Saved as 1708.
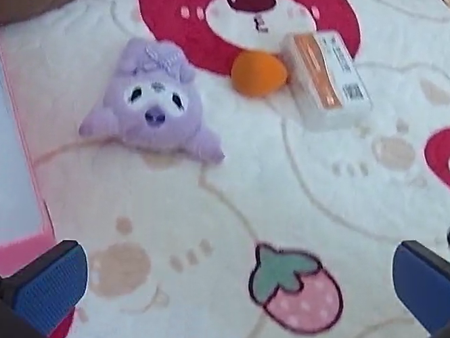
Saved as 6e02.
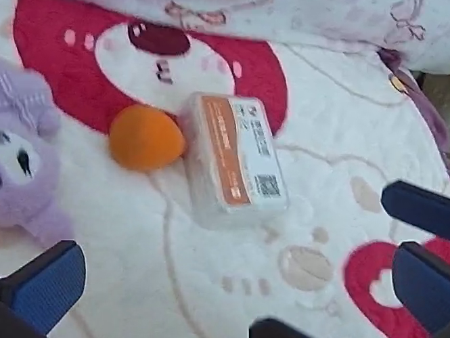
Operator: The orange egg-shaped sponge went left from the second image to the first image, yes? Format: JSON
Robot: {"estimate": "no"}
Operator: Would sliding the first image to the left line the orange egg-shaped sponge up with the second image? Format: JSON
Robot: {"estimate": "yes"}
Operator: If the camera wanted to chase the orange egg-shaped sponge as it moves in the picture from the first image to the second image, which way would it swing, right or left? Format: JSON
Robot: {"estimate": "left"}
